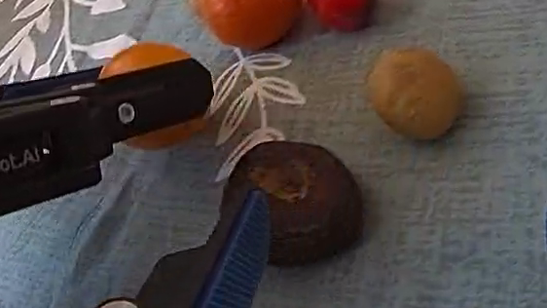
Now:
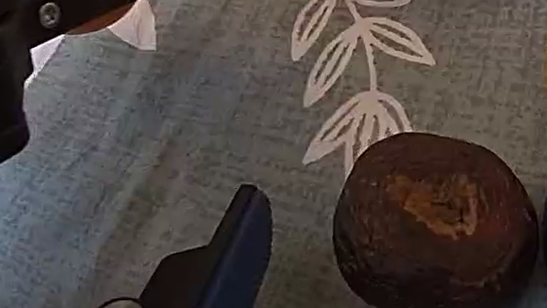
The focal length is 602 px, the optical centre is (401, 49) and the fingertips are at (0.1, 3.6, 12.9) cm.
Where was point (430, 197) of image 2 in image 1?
[277, 177]
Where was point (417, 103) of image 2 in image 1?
[292, 131]
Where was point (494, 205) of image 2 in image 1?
[322, 179]
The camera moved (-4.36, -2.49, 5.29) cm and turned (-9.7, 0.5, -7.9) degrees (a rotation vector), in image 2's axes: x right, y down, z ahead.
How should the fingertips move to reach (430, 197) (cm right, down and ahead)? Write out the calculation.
Same point in image 1: (277, 177)
Lens distortion: small
Corrected for the turn = (277, 177) rotated by (9.7, -0.5, 7.9) degrees = (265, 56)
Shift in x = 265 − 430 = -165 px
Pixels from centre = 265 − 401 = -136 px
Depth = (focal length × move right − pixels from centre × move ahead) / shift = (602 × (-4.36) − (-136) × 5.29) / (-165) = (-2624.72 − (-719.44)) / (-165) = -1905.28 / (-165) = 11.5 cm
Right of the camera = (x − centre x) × depth / focal length = (430 − 401) × 11.5 / 602 = 0.6 cm
Down from the camera = (y − centre y) × depth / focal length = (197 − 49) × 11.5 / 602 = 2.8 cm
Offset = (right, down, depth) − fingertips = (0.6, 2.8, 11.5) − (0.1, 3.6, 12.9) = (0.5, -0.8, -1.4) cm
Between the fingers? maybe
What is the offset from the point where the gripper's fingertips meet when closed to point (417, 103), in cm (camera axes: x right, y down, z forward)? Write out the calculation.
Same point in image 1: (292, 131)
Lens distortion: small
Corrected for the turn = (292, 131) rotated by (9.7, -0.5, 7.9) degrees = (284, 13)
Shift in x = 284 − 417 = -133 px
Pixels from centre = 284 − 401 = -117 px
Depth = (focal length × move right − pixels from centre × move ahead) / shift = (602 × (-4.36) − (-117) × 5.29) / (-133) = (-2624.72 − (-618.93)) / (-133) = -2005.79 / (-133) = 15.1 cm
Right of the camera = (x − centre x) × depth / focal length = (417 − 401) × 15.1 / 602 = 0.4 cm
Down from the camera = (y − centre y) × depth / focal length = (103 − 49) × 15.1 / 602 = 1.4 cm
Offset = (right, down, depth) − fingertips = (0.4, 1.4, 15.1) − (0.1, 3.6, 12.9) = (0.3, -2.2, 2.2) cm
Between the fingers? no
